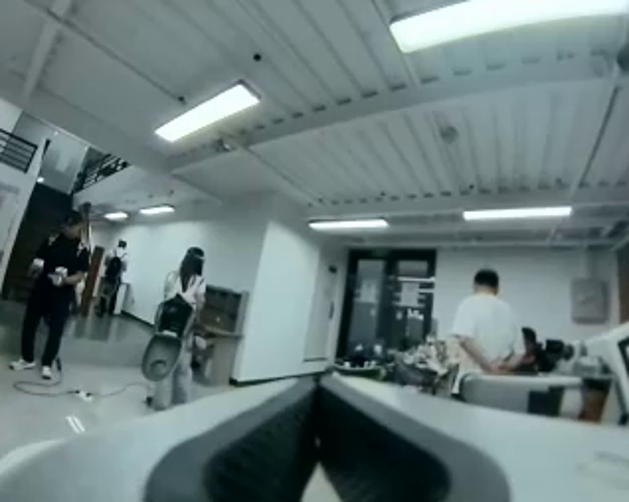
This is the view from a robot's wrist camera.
In this image, the depth of the spot at pixel column 446, row 317 is roughly 493 cm.
Behind the spot at pixel column 351, row 2, at a greater camera distance, sits the spot at pixel column 238, row 131, by 160 cm.
For the spot at pixel column 149, row 139 versus the spot at pixel column 481, row 85, closer to the camera is the spot at pixel column 481, row 85.
Between the spot at pixel column 254, row 279 and the spot at pixel column 56, row 384, the lens is nearest to the spot at pixel column 56, row 384.
Taking depth into account, the spot at pixel column 149, row 139 and the spot at pixel column 238, row 131 are 138 cm apart.
The 3D distance between the spot at pixel column 351, row 2 and the spot at pixel column 481, row 85 comes to 108 cm.
